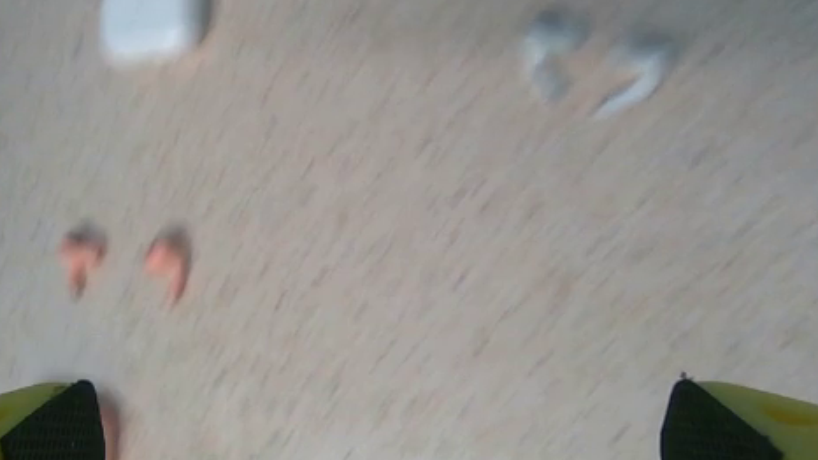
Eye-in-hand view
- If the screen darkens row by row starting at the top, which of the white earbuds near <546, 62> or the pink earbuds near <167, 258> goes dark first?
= the white earbuds
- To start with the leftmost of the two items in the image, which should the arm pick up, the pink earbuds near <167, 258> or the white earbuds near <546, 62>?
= the pink earbuds
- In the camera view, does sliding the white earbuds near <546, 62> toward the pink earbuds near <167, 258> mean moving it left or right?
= left
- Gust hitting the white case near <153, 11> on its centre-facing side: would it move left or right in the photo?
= left
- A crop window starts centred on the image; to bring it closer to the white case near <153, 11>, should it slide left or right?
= left
